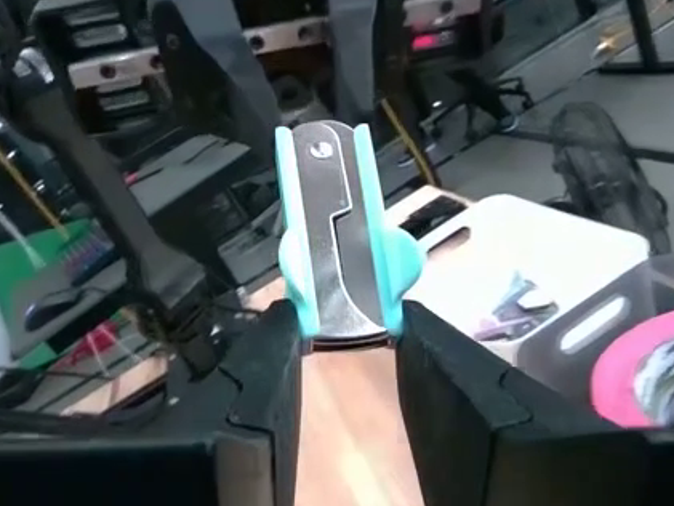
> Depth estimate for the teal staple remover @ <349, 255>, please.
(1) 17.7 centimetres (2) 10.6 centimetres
(2)
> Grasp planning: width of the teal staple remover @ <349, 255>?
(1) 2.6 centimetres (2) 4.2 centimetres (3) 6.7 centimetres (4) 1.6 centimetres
(1)
